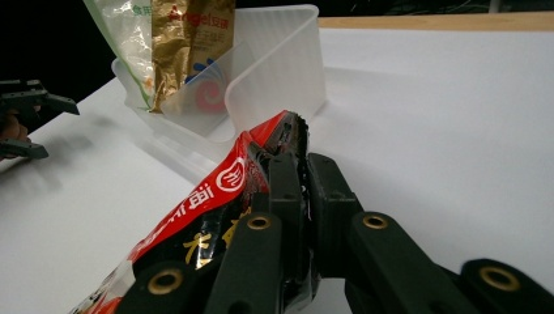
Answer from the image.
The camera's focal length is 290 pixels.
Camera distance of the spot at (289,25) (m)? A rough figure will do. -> 0.26 m
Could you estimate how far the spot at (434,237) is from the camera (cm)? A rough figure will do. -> 17 cm
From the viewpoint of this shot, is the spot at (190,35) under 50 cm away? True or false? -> true
